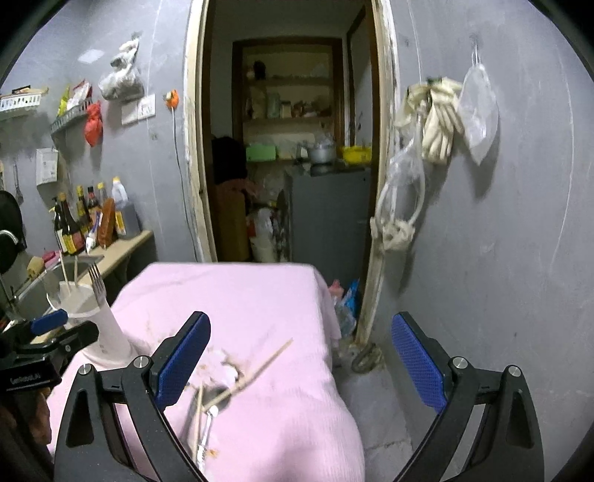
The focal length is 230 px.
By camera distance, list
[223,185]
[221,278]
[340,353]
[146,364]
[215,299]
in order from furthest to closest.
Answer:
[223,185], [340,353], [221,278], [215,299], [146,364]

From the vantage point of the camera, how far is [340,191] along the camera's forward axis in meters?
1.15

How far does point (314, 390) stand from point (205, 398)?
0.15m

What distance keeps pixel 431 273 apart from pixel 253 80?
1.98 metres

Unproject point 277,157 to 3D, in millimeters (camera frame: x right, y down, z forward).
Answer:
(-180, -781, 1816)

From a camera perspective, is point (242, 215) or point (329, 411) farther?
point (242, 215)

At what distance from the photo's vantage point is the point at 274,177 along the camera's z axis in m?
1.95

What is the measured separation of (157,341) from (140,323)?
7.0 cm

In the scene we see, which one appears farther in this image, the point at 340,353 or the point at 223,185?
the point at 223,185

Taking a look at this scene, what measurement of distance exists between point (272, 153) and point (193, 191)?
3.864 ft

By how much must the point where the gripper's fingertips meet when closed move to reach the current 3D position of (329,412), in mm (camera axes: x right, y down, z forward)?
(38, 172, 108)

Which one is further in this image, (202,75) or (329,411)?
(202,75)

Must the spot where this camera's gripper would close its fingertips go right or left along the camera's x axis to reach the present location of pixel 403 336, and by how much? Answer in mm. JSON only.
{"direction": "right", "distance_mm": 47}

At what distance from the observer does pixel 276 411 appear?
0.776 ft

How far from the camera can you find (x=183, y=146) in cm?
68.4

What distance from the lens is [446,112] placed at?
43.3cm

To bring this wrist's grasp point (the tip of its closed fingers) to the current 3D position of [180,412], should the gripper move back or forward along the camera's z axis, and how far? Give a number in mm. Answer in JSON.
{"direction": "forward", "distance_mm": 85}

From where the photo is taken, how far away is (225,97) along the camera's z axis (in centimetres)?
155.5

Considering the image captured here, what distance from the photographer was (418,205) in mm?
687

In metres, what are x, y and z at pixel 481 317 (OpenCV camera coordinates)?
(0.469, 0.173, 0.427)

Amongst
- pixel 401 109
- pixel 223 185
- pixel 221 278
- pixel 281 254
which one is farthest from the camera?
pixel 281 254

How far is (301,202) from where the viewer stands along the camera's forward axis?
3.769 ft

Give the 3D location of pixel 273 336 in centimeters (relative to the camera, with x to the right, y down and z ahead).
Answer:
(-4.3, 14.4, 36.4)

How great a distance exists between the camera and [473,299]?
0.47m

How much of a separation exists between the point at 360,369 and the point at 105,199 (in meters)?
1.44

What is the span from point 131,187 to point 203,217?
1.158ft

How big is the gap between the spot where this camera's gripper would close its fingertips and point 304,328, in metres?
0.27
